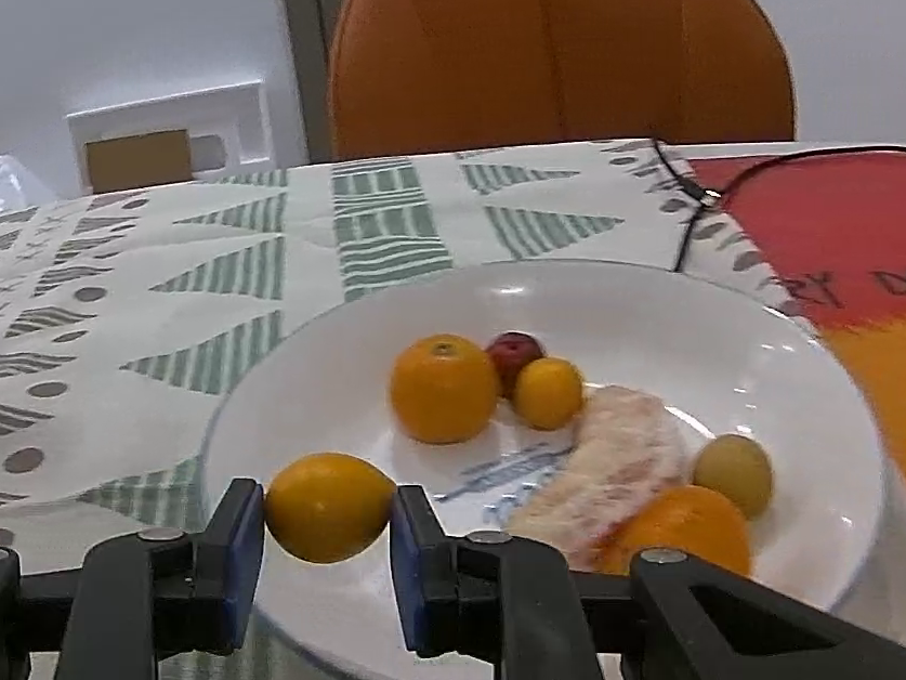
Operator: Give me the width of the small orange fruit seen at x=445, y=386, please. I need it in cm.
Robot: 3.8 centimeters
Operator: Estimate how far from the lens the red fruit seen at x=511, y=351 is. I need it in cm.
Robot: 28.9 centimeters
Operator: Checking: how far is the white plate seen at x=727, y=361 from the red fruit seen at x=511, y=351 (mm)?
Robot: 79 millimeters
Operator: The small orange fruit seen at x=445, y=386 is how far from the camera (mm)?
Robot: 268 millimeters
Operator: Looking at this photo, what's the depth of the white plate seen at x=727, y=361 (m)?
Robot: 0.259 meters
